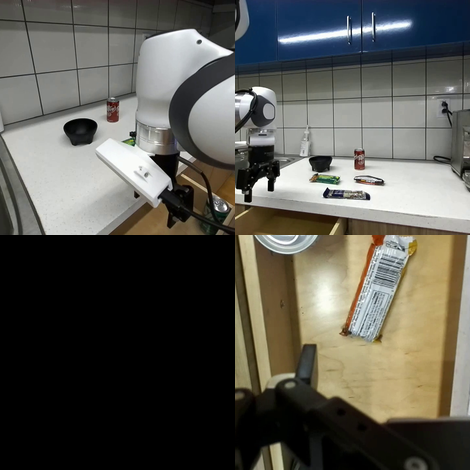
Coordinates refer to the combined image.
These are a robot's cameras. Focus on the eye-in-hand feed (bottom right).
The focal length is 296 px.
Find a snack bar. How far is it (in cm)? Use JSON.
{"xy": [379, 285], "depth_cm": 30.3}
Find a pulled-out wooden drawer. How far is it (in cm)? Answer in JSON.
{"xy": [254, 299], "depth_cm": 24.8}
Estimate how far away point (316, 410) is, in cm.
9.2
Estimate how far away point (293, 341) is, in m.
0.36
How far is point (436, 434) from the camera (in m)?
0.09
